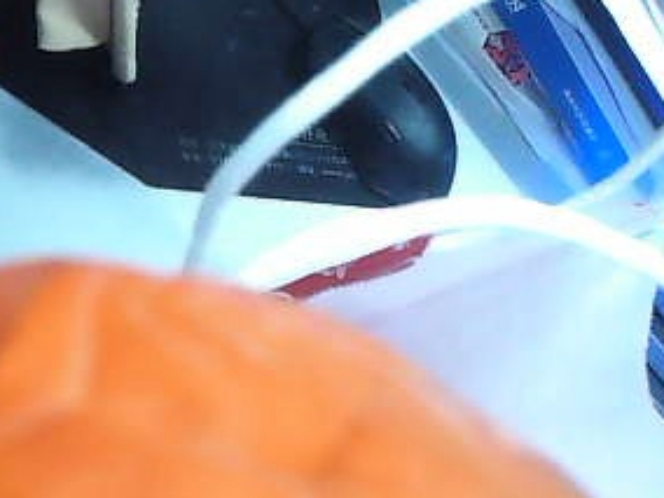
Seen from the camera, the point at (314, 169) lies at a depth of 58.2 cm.
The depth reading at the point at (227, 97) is 56.0 cm.
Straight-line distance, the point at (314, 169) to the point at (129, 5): 16.0 cm.
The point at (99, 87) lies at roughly 51.2 cm from the camera.
